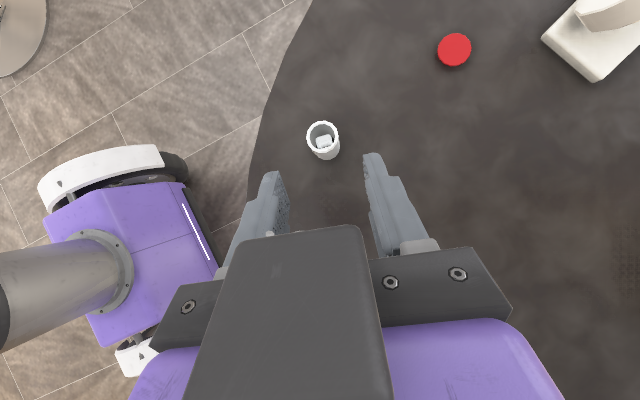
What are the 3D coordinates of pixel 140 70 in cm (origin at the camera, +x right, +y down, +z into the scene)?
(-68.9, -49.7, 91.7)

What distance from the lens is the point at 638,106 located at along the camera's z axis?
0.771ft

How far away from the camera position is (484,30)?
0.248 meters

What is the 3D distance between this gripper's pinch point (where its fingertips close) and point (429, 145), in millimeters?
160

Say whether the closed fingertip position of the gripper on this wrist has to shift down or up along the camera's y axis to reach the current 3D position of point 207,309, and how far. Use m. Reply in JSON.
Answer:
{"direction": "down", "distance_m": 0.045}

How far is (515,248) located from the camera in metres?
0.252

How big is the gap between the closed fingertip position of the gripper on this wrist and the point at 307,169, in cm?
12.0

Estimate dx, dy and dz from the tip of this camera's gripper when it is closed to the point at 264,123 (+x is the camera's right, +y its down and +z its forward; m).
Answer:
(-0.067, -0.076, 0.120)

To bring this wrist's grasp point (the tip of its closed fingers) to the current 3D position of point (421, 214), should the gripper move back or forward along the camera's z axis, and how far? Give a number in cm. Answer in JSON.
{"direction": "forward", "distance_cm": 10.4}

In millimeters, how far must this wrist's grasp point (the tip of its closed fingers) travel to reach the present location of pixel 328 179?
115

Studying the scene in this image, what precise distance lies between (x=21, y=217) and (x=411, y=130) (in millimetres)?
1548

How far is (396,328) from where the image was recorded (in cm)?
5.8

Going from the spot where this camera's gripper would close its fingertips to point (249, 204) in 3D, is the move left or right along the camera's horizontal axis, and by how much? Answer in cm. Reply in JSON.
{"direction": "left", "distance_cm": 4.0}

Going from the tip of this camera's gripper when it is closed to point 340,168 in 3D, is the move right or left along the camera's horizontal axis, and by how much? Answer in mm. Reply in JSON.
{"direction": "right", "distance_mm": 21}

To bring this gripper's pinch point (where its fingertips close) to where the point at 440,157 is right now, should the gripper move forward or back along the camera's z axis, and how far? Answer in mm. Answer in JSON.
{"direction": "forward", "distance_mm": 100}

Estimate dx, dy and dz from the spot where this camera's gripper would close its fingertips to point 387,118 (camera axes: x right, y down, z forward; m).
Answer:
(0.071, -0.077, 0.104)

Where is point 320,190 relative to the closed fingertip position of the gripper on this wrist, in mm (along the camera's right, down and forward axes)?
(-2, 2, 116)

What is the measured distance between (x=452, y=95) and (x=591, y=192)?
170 millimetres

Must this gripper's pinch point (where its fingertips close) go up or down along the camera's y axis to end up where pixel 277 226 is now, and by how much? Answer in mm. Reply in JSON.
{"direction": "down", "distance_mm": 27}

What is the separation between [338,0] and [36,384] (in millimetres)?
1767
